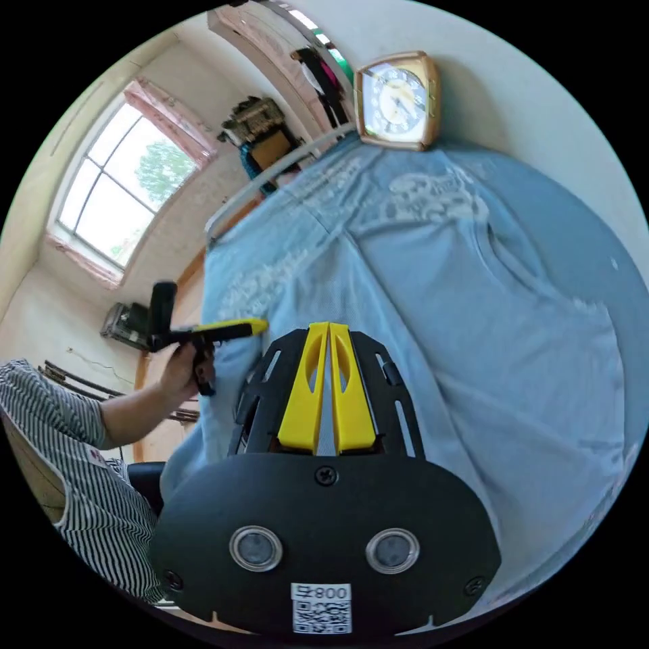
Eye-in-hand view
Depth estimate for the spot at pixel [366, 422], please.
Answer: 6.5 cm
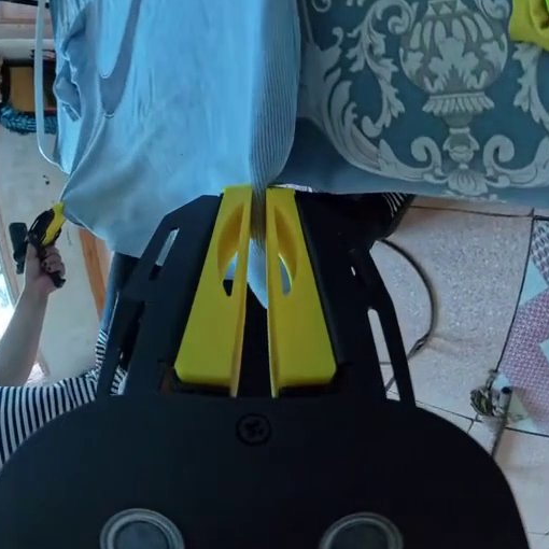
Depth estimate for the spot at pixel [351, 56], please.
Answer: 21.5 cm
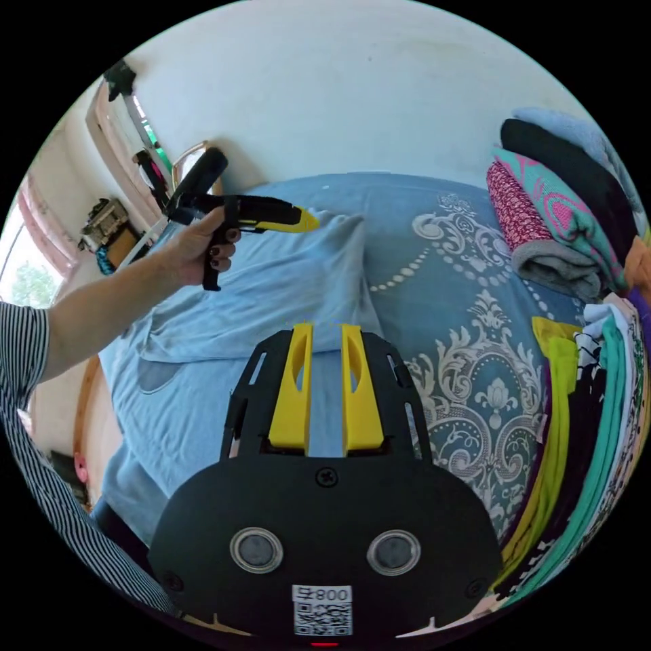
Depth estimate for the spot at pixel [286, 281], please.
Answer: 39.2 cm
